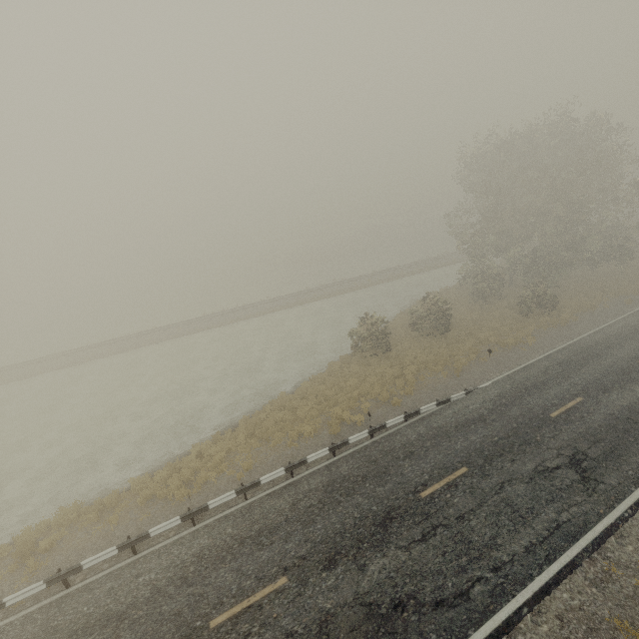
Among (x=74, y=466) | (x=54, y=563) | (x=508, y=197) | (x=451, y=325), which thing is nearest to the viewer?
(x=54, y=563)

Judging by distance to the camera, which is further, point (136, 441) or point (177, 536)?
point (136, 441)

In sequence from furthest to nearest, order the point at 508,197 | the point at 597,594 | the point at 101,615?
1. the point at 508,197
2. the point at 101,615
3. the point at 597,594

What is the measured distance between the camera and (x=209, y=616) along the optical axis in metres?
8.87

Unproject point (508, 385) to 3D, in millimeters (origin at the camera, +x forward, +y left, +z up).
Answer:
(16859, -9984, -3504)

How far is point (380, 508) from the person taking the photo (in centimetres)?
1116

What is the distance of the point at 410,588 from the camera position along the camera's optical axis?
873 centimetres

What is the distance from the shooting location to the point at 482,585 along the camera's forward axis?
28.1ft

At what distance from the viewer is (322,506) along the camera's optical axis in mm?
11664

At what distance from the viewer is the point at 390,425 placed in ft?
48.8

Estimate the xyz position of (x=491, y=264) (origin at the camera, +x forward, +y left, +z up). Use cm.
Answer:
(2983, -1608, 517)

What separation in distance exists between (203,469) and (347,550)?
7.32m

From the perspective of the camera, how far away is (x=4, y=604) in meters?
9.61

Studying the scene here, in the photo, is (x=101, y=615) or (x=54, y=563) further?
(x=54, y=563)

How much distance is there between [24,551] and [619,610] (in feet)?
61.1

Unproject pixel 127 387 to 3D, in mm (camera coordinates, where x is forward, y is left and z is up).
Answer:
(27344, 16449, -5853)

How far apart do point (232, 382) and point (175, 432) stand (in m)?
5.92

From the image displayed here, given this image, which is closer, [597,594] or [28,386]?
[597,594]

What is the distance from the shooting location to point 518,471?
11.7 metres

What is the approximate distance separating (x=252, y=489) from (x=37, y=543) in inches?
337

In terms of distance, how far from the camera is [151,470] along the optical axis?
1598 cm
